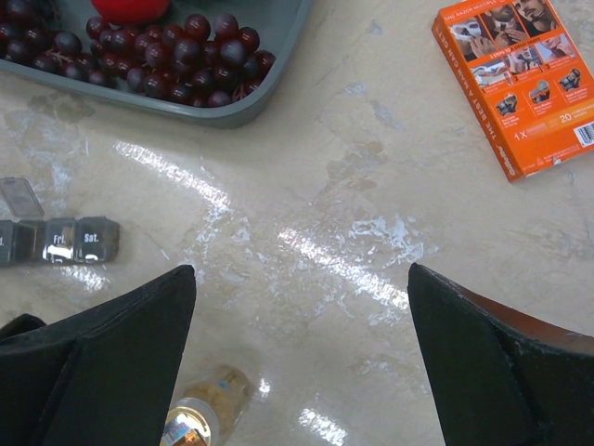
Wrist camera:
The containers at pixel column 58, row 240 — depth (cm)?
Estimated at 31.8 centimetres.
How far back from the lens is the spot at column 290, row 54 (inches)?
Estimated at 11.6 inches.
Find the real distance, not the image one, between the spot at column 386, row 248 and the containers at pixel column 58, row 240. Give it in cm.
Estimated: 29.1 centimetres.
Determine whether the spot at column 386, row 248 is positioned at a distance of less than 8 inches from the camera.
no
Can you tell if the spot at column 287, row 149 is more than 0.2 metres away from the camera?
yes
